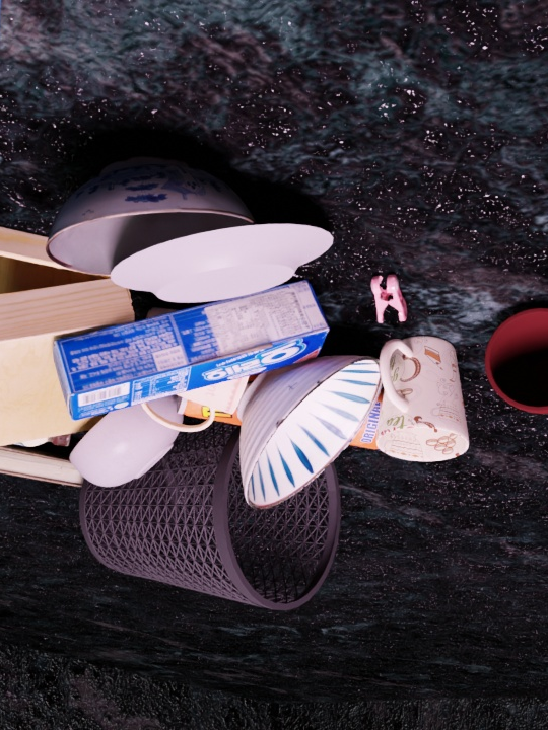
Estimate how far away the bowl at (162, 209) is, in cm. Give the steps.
Endpoints: (47, 252), (230, 187)
Actual size ≈ 13.9 cm
Apparent size = √((230 - 47)² + (252 - 187)²) = 194 px
Focal length ≈ 930 px
Depth = focal length × actual size / apparent size = 930 × 13.9 / 194 = 66.6 cm
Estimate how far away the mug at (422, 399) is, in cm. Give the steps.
Endpoints: (422, 336), (422, 462)
Actual size ≈ 11.5 cm
Apparent size = 462 - 336 = 126 px
Depth = focal length × actual size / apparent size = 930 × 11.5 / 126 = 84.9 cm
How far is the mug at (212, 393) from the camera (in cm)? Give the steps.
Endpoints: (169, 309), (169, 429)
Actual size ≈ 11.2 cm
Apparent size = 429 - 309 = 120 px
Depth = focal length × actual size / apparent size = 930 × 11.2 / 120 = 86.8 cm
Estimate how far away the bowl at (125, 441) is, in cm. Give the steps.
Endpoints: (84, 479), (176, 398)
Actual size ≈ 13.0 cm
Apparent size = √((176 - 84)² + (479 - 398)²) = 123 px
Depth = focal length × actual size / apparent size = 930 × 13.0 / 123 = 98.3 cm
